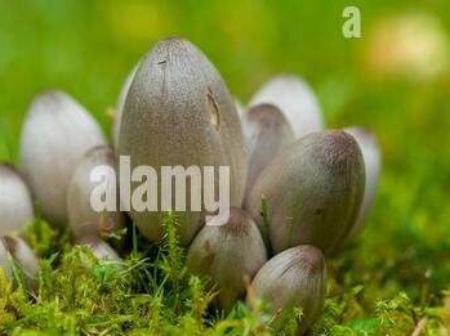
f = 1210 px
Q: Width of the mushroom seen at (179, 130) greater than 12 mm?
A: yes
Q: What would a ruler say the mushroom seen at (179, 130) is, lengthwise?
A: About 5.0 cm.
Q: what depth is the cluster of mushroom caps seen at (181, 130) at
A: Roughly 29.0 cm from the viewpoint.
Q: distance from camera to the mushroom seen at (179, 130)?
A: I'd estimate 29.0 cm.
